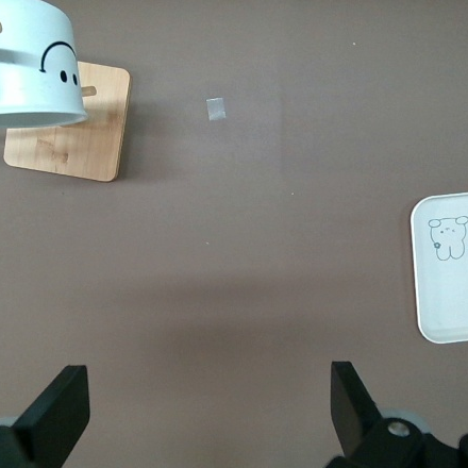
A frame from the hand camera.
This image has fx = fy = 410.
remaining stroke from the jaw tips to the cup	14.6 cm
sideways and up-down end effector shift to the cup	14.9 cm left, 15.4 cm up
